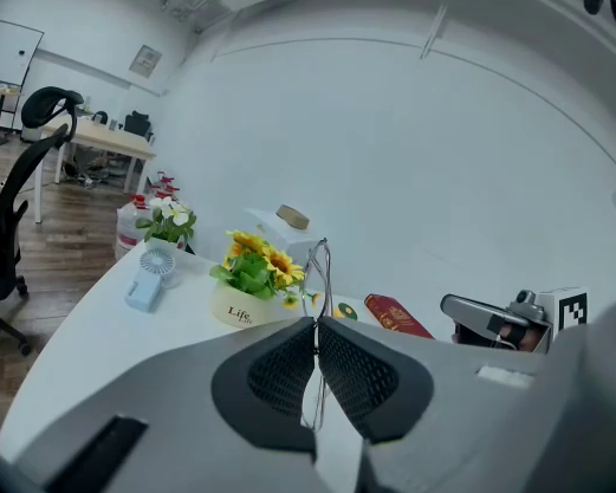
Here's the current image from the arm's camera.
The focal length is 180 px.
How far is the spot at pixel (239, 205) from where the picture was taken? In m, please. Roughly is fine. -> 1.21
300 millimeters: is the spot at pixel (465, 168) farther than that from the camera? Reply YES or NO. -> YES
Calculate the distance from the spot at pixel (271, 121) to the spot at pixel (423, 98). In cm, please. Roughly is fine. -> 99
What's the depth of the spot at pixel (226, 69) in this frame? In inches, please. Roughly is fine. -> 55
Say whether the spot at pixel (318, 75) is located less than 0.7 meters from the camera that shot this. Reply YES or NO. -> NO
